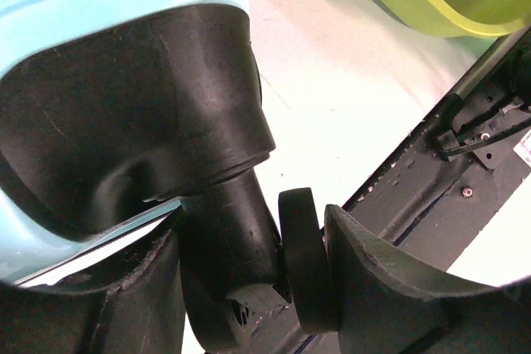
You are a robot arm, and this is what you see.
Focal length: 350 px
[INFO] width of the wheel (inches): 0.6
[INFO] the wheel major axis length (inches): 2.1
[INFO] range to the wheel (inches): 4.6
